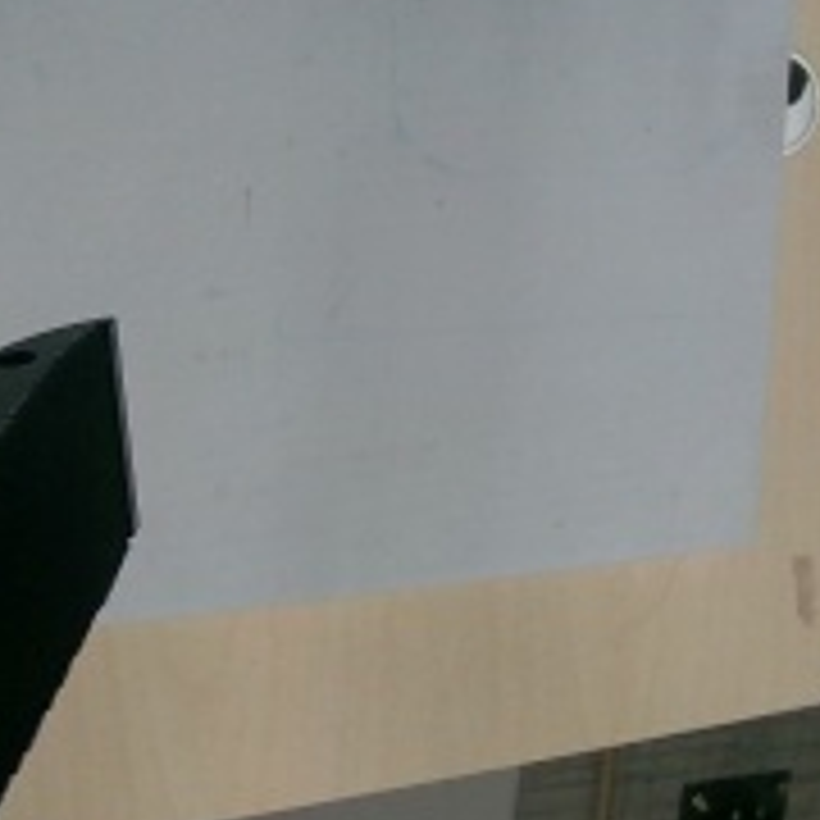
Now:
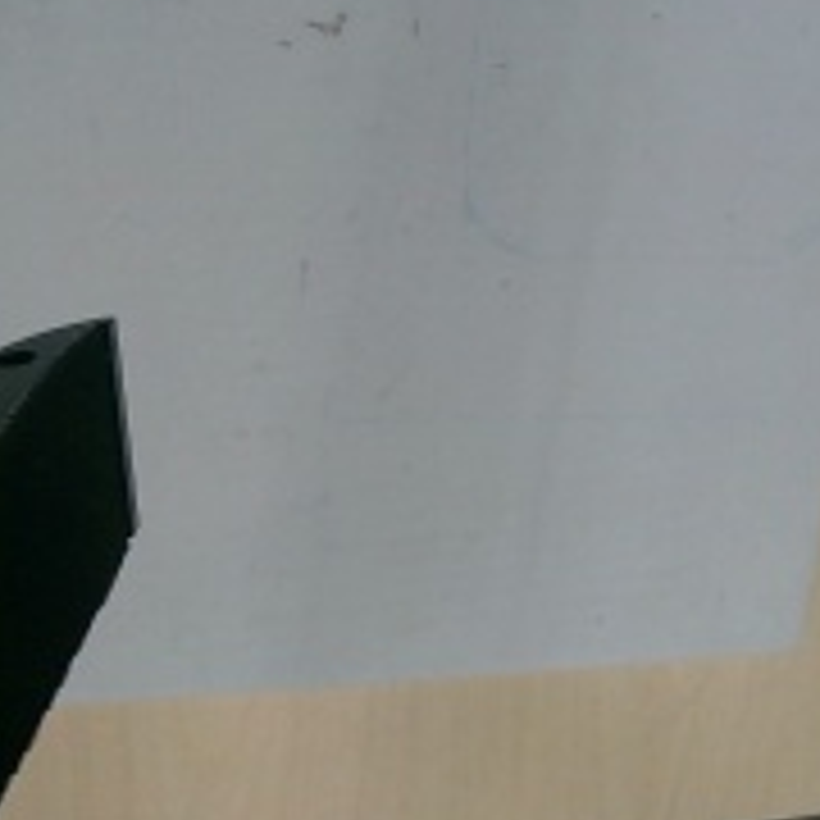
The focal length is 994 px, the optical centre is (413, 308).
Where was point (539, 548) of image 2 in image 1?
[495, 457]
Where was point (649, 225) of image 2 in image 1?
[572, 140]
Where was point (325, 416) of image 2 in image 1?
[280, 338]
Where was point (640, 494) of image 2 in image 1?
[587, 399]
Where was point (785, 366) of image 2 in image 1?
[714, 269]
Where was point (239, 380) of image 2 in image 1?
[194, 306]
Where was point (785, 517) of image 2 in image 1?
[728, 415]
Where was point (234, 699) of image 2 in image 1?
[215, 623]
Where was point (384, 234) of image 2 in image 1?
[322, 160]
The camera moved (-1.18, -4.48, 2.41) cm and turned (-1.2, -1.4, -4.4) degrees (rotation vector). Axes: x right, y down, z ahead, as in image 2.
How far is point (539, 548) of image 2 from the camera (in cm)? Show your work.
In image 1: (495, 457)
Lens distortion: small
Without the rotation = (495, 457) rotated by (1.2, 1.4, 4.4) degrees = (508, 443)
Disparity in y = 443 - 548 = -105 px
Pixels from centre = 443 - 308 = 135 px
Depth = (focal length · move down - pixels from centre · move ahead) / disparity = (994 · (-4.48) - 135 · 2.41) / (-105) = (-4453.12 - 325.35) / (-105) = -4778.47 / (-105) = 45.5 cm
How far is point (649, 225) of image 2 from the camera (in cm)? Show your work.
In image 1: (572, 140)
Lens distortion: small
Without the rotation = (572, 140) rotated by (1.2, 1.4, 4.4) degrees = (611, 131)
Disparity in y = 131 - 225 = -94 px
Pixels from centre = 131 - 308 = -177 px
Depth = (focal length · move down - pixels from centre · move ahead) / disparity = (994 · (-4.48) - (-177) · 2.41) / (-94) = (-4453.12 - (-426.57)) / (-94) = -4026.55 / (-94) = 42.8 cm
